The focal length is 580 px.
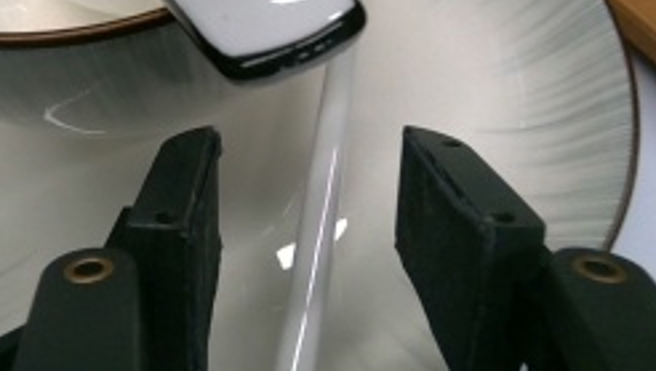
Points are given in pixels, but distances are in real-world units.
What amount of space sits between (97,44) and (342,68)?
8.7cm

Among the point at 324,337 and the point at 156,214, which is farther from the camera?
the point at 324,337

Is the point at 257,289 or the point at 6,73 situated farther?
the point at 257,289

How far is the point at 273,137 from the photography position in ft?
0.48

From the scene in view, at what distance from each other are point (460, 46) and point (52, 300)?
5.11 inches

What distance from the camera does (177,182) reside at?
77mm

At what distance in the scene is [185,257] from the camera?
69mm

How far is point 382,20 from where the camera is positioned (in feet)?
0.54

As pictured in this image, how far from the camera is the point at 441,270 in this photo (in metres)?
0.09

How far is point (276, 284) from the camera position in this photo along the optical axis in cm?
13.0

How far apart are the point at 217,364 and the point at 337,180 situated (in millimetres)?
50

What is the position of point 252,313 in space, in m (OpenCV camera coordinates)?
(-0.017, 0.028, 0.127)

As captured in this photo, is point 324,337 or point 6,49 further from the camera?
point 324,337

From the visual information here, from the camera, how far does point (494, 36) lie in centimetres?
15.8

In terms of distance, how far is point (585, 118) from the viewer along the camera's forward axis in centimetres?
13.5

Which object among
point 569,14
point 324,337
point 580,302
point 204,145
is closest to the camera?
point 580,302

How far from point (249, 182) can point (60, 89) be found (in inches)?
2.40

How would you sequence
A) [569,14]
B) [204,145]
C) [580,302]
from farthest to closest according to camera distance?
[569,14]
[204,145]
[580,302]

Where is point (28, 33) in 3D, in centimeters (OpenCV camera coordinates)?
(-4.3, -2.1, 7.6)

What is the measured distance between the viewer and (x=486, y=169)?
86mm

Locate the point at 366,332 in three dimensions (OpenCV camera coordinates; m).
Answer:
(0.007, 0.030, 0.123)

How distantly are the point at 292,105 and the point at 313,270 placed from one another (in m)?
0.05

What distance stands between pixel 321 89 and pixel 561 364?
0.10 metres
